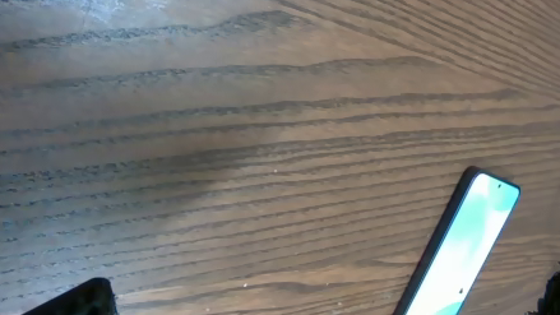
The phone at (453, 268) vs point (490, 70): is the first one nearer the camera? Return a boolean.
false
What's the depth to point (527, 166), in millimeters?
305 mm
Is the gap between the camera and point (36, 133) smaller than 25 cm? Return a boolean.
true
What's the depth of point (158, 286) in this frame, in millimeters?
173 mm
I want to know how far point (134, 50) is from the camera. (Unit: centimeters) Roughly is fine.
14 cm
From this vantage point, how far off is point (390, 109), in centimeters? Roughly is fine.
20 cm
